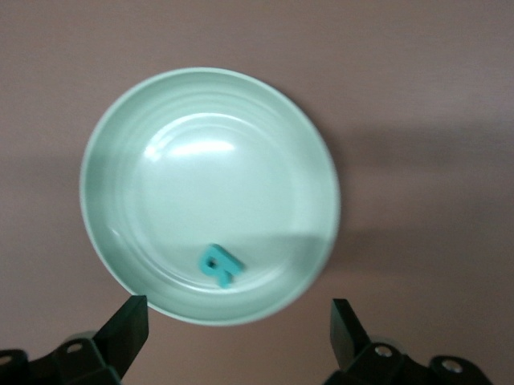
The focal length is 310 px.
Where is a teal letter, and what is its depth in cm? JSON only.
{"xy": [218, 265], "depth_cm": 26.2}
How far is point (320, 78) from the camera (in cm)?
23.4
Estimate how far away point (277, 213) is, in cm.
25.3
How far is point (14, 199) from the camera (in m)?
0.28
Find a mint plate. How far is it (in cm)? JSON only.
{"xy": [201, 160], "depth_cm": 25.3}
